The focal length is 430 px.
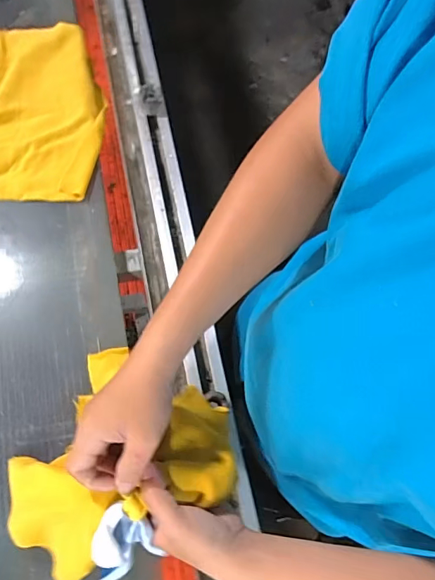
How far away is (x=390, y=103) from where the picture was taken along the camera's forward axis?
0.277 metres

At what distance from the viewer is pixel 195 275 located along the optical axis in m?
0.376

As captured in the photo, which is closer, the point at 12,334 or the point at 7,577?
the point at 7,577

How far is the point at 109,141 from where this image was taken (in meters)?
1.073

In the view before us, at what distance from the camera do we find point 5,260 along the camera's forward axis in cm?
60.1

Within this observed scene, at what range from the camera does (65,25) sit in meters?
0.767

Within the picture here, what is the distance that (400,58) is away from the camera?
0.285 m

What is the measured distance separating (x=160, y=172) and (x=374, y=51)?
0.430 m

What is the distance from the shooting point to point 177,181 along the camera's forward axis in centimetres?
66.4

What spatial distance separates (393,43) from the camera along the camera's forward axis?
29.1 centimetres

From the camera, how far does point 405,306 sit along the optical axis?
0.270 m

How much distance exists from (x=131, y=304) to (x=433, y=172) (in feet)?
2.237

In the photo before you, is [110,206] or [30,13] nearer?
[30,13]

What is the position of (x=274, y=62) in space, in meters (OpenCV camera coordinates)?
(0.207, -0.929, 1.939)

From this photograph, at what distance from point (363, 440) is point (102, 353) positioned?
0.357 meters

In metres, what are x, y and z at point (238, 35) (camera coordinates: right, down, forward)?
(0.060, -1.048, 1.931)

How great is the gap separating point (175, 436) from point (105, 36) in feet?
2.441

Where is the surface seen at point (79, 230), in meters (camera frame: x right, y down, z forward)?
(-0.219, -0.090, 0.645)

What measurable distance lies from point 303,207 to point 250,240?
5.1 cm

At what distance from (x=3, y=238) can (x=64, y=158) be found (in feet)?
0.531

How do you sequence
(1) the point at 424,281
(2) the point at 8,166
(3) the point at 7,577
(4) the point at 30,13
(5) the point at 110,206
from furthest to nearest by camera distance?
(5) the point at 110,206, (4) the point at 30,13, (2) the point at 8,166, (3) the point at 7,577, (1) the point at 424,281

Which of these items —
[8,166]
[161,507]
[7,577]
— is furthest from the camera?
[8,166]

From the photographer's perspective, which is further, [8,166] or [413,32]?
[8,166]
